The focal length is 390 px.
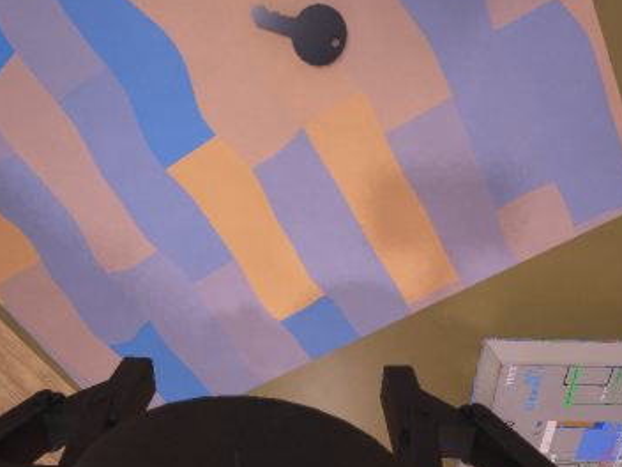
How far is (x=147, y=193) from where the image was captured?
0.622 ft

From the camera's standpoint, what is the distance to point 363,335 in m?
0.22

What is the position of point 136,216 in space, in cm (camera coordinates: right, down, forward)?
(-8.7, -0.8, 19.4)

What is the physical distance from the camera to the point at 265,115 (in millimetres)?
177

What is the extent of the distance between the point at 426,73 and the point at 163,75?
0.12 meters

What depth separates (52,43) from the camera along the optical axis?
167 millimetres

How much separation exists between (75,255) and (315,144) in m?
0.14

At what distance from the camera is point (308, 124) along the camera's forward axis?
178mm

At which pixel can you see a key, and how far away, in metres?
(308,30), 0.161 metres

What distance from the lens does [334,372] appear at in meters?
0.23

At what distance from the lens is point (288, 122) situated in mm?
178

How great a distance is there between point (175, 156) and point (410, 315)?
14.6 centimetres

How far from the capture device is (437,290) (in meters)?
0.21

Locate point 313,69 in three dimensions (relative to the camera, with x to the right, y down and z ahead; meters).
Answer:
(0.001, -0.071, 0.170)
